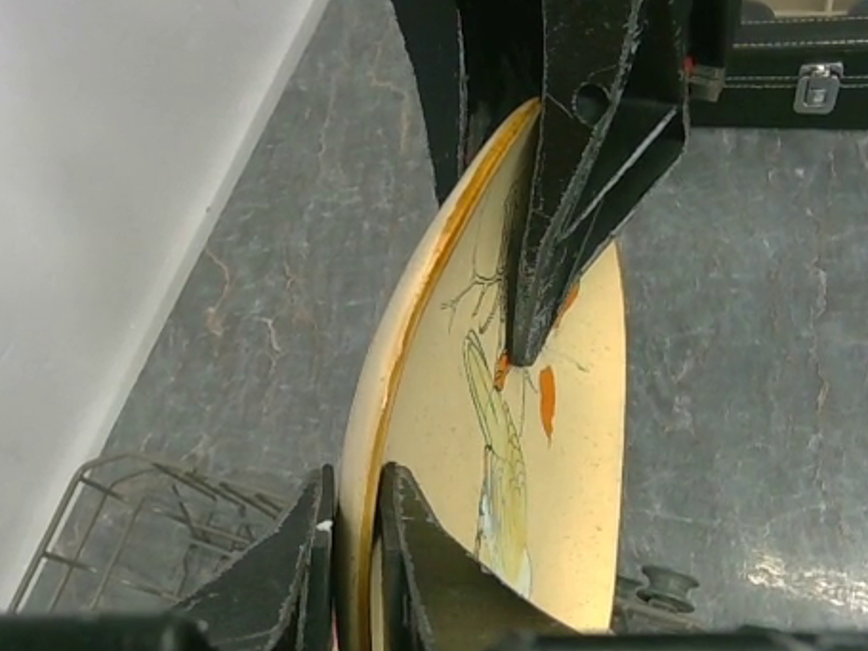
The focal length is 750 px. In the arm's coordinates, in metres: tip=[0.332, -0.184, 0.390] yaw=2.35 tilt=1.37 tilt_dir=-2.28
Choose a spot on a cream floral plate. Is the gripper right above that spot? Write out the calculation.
Cream floral plate: pixel (512, 451)
Going straight down, the gripper lands at: (359, 485)
Offset right in the image ≈ 0.017 m
Offset up in the image ≈ 0.036 m
Image right, in the arm's axes = (cos(yaw), sin(yaw)) = (cos(2.35), sin(2.35)) = (-0.703, 0.711)
Image up, in the arm's axes = (-sin(yaw), cos(yaw)) = (-0.711, -0.703)
Move = offset right · image right + offset up · image up = 0.017 · (-0.703, 0.711) + 0.036 · (-0.711, -0.703) = (-0.038, -0.013) m
Goal = tip + move = (0.332, -0.184) + (-0.038, -0.013) = (0.294, -0.197) m
Length of the move = √((-0.038)² + (-0.013)²) = 0.040 m
Lined up (within 0.02 m)? 0.040 ≥ 0.02, so no
